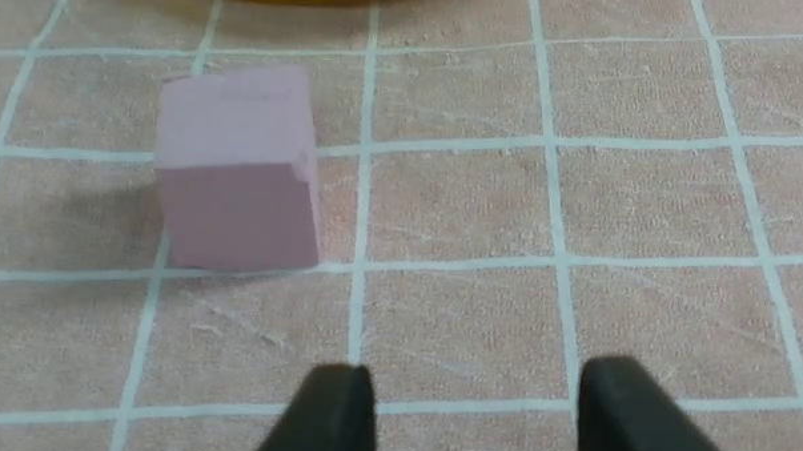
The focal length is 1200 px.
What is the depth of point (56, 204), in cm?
30.6
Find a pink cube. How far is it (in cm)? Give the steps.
Location: (235, 125)
Edge pixels: (230, 72), (243, 269)
Size in the image = √((243 - 230)² + (269 - 72)²) = 197 px
Actual size ≈ 4.6 cm
Distance = focal length × actual size / size in the image = 1200 × 4.6 / 197 = 28.0 cm
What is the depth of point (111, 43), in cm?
35.3
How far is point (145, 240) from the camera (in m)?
0.29
